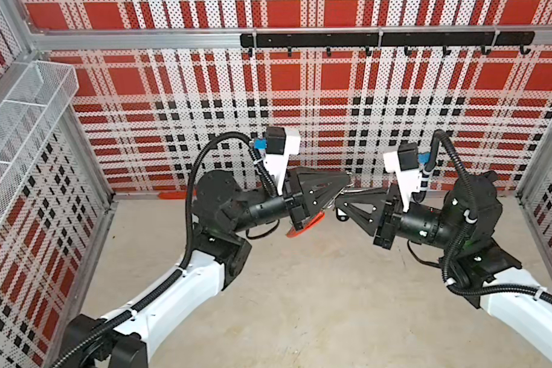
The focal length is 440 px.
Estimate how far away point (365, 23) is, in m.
0.92
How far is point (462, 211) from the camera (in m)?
0.59
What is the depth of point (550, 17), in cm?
90.9
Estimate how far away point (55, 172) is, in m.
1.05
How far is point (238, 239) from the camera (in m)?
0.66
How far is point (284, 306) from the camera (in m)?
1.02
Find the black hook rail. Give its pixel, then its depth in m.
(444, 40), 0.917 m
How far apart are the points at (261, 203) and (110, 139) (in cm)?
69.0
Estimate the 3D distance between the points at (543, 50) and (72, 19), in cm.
100.3
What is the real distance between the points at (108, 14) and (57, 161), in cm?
37.4
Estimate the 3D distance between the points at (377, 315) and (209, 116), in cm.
63.4
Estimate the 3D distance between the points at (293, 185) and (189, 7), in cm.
51.1
